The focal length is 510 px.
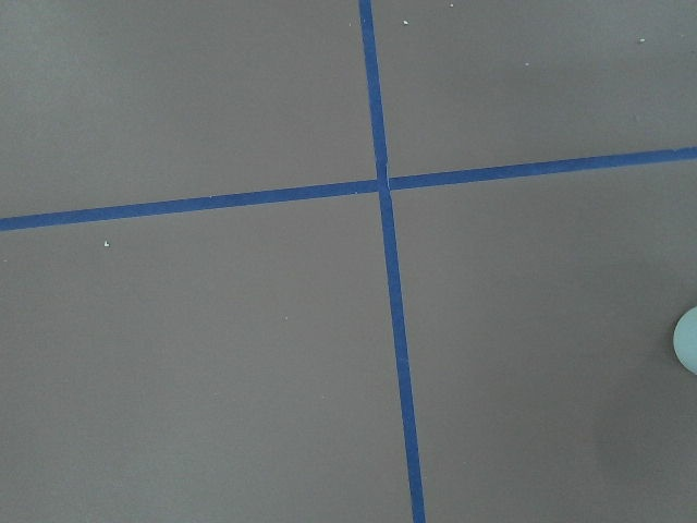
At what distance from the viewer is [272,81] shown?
0.397 m

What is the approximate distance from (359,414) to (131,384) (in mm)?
179

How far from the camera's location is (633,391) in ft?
1.304

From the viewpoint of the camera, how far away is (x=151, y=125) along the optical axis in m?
0.396

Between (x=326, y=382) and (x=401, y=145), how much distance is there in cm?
19.5

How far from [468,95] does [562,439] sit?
280 mm

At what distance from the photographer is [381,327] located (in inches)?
15.58

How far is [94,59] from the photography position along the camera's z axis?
0.396 meters

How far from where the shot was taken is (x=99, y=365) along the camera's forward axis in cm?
39.3

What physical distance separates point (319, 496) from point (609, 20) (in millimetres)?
438

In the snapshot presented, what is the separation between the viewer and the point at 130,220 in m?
0.395

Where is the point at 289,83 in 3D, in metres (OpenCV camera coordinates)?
(-0.047, -0.142, 0.397)

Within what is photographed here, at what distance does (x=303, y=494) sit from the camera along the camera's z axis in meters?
0.394

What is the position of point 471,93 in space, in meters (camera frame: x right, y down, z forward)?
(0.096, -0.134, 0.398)

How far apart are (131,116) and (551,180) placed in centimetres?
33.3

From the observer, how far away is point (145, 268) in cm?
39.4

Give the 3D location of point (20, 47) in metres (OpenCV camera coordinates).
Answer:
(-0.259, -0.171, 0.396)

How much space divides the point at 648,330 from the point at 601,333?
1.47 inches
